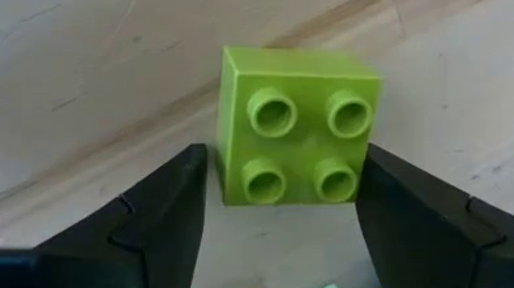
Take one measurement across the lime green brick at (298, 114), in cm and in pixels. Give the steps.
Real size: about 3.5 cm
Edges: (295, 204), (301, 50)
Size in pixels = sqrt((301 - 295)^2 + (204 - 50)^2) = 154 px
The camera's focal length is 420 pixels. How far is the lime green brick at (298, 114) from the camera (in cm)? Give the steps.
Distance from the camera = focal length * real size / size in pixels = 420 * 3.5 / 154 = 9.5 cm
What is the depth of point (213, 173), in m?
0.111
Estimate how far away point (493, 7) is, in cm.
10.8
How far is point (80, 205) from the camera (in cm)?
10.8
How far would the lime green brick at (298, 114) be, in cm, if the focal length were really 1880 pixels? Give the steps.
Distance from the camera = focal length * real size / size in pixels = 1880 * 3.5 / 154 = 42.7 cm
